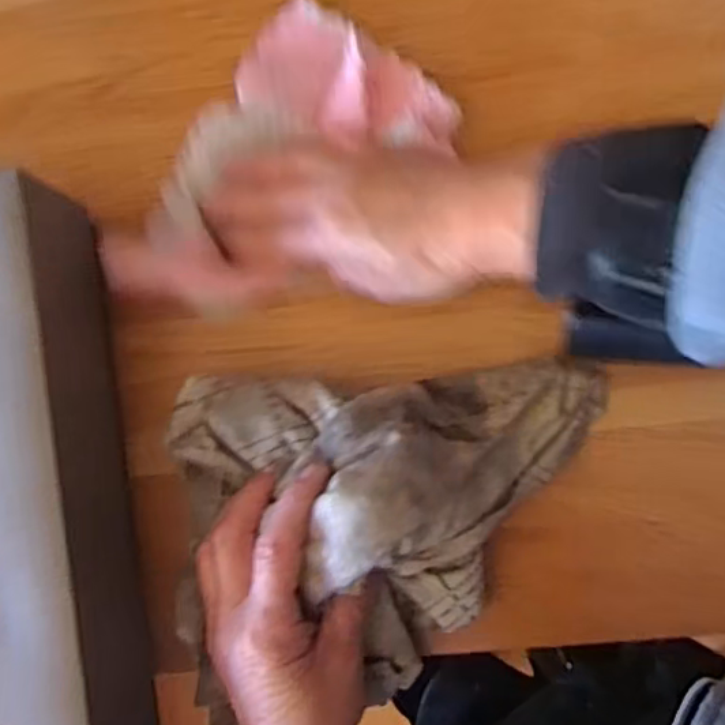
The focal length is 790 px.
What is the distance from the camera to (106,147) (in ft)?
1.39

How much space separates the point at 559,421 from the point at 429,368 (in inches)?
2.69

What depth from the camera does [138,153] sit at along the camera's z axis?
1.391 ft

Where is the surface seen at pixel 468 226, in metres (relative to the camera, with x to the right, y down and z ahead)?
(0.042, -0.054, 0.316)

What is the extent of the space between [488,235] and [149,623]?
244 millimetres

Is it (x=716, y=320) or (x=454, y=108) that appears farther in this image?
(x=454, y=108)

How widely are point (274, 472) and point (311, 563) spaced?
0.05m

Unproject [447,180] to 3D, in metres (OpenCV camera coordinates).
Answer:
(0.035, -0.075, 0.328)

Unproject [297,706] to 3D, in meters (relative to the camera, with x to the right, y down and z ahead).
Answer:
(-0.026, 0.140, 0.317)

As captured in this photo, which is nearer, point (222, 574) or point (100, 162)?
point (222, 574)

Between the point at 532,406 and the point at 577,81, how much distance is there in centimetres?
16.5

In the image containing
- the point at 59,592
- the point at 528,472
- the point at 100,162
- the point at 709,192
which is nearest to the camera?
the point at 709,192

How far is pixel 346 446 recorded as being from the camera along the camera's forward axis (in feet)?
1.10

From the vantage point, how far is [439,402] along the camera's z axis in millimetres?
361

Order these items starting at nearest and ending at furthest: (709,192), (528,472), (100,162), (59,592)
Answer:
(709,192), (59,592), (528,472), (100,162)

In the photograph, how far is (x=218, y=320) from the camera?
1.277 ft

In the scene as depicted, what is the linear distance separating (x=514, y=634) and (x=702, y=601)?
0.296ft

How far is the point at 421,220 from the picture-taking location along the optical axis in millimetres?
326

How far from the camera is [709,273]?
25.3 centimetres

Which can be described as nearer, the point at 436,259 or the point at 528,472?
the point at 436,259

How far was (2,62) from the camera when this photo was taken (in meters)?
0.43

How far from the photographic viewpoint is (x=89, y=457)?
35.9 cm

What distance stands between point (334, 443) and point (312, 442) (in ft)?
0.04
